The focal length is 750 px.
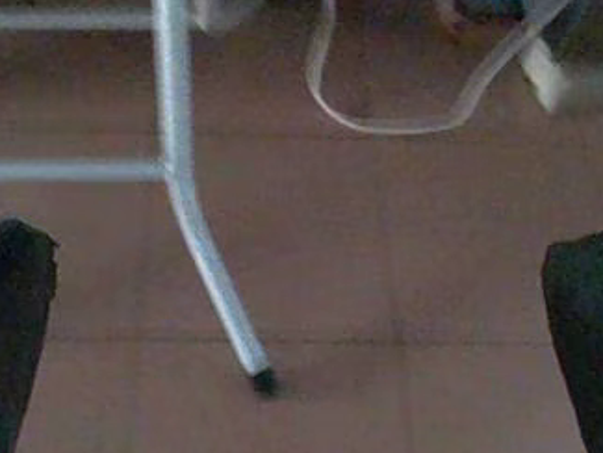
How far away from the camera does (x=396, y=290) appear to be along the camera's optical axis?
905 mm

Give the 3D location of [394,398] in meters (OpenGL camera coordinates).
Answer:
(0.102, -0.190, -0.838)

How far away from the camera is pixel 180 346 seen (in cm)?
84.6

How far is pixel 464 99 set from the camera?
42.21 inches

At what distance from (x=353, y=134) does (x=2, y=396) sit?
3.158 ft

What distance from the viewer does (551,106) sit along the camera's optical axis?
1.074 metres

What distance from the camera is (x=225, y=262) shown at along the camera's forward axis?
35.76 inches

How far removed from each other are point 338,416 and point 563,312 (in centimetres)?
75.2

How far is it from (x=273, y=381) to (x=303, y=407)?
43mm

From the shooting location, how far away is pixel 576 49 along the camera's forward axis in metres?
1.021

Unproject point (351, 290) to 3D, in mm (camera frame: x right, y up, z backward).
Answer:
(59, -76, -901)

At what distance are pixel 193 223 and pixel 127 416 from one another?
0.726 feet

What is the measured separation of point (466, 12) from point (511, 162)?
0.281 metres

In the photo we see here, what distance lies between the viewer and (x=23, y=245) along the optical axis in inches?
3.39

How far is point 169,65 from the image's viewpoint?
0.708 m

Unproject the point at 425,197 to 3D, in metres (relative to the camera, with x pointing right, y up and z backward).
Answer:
(0.159, 0.038, -0.976)

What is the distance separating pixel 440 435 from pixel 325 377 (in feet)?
0.452

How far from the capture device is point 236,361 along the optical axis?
2.768 feet
